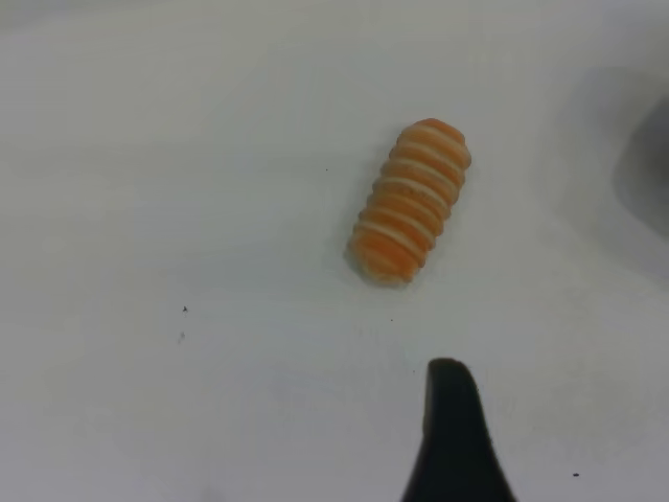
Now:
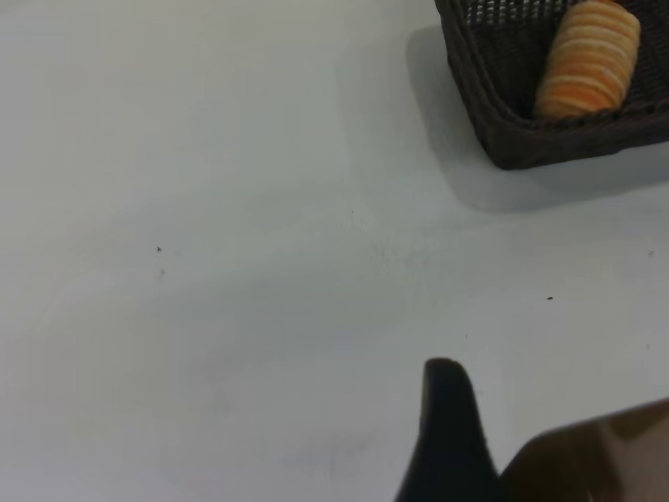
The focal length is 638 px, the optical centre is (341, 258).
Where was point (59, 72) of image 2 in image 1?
[132, 92]
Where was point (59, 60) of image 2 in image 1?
[136, 79]
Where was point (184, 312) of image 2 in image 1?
[193, 385]
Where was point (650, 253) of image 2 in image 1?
out of view
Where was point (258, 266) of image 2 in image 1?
[281, 354]
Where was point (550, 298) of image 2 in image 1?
[577, 475]
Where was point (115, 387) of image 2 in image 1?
[103, 449]
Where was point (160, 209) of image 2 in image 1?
[197, 266]
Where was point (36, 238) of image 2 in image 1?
[64, 264]
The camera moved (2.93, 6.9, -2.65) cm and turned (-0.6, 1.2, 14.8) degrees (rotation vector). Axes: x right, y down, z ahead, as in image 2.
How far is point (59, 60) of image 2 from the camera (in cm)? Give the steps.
Same point in image 1: (136, 79)
Lens distortion: small
Without the rotation = (136, 79) rotated by (0.6, -1.2, -14.8) degrees = (80, 131)
Shift in y = 131 - 60 = 71 px
Pixels from centre = 131 - 258 = -127 px
Depth = (focal length · move down - pixels from centre · move ahead) / shift = (638 · 6.9 - (-127) · (-2.65)) / 71 = (4402.2 - 336.55) / 71 = 4065.65 / 71 = 57.3 cm
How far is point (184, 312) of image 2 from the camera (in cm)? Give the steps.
Same point in image 1: (193, 385)
Lens distortion: small
Without the rotation = (193, 385) rotated by (0.6, -1.2, -14.8) degrees = (216, 414)
Shift in y = 414 - 312 = 102 px
Pixels from centre = 414 - 258 = 156 px
Depth = (focal length · move down - pixels from centre · move ahead) / shift = (638 · 6.9 - 156 · (-2.65)) / 102 = (4402.2 - (-413.4)) / 102 = 4815.6 / 102 = 47.2 cm
